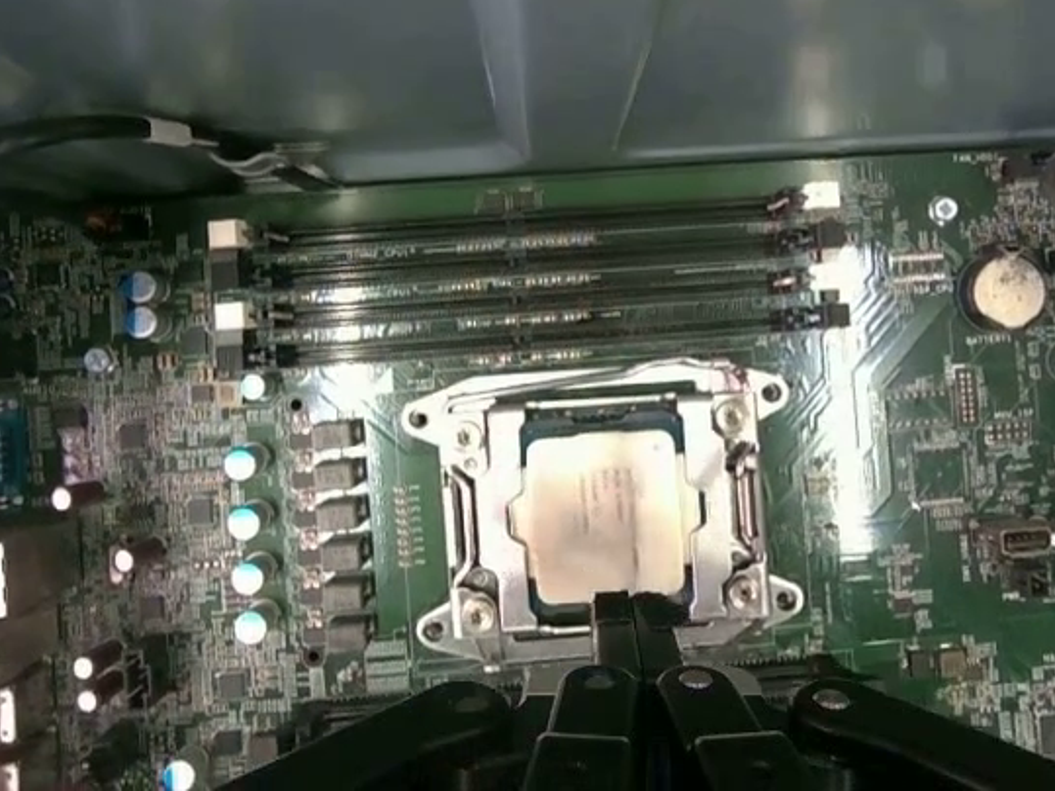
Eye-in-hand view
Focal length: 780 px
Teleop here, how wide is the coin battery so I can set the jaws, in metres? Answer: About 0.023 m
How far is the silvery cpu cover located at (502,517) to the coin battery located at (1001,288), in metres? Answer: About 0.146 m
